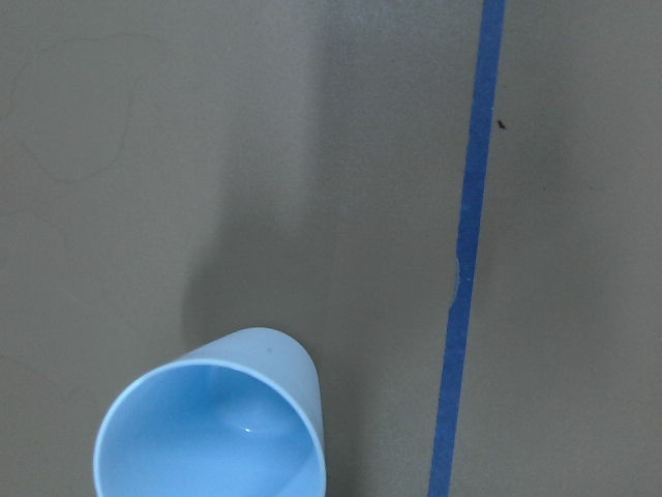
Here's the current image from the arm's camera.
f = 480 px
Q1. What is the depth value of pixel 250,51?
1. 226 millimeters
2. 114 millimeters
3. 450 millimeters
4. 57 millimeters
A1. 1.

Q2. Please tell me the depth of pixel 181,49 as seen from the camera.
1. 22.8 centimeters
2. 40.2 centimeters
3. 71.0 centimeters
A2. 1.

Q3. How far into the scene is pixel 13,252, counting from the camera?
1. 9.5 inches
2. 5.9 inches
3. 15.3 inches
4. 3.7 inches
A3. 1.

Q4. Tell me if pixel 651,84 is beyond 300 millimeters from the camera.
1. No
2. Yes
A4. 1.

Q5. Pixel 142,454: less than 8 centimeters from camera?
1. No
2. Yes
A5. 1.

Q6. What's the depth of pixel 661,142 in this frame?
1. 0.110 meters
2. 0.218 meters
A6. 2.

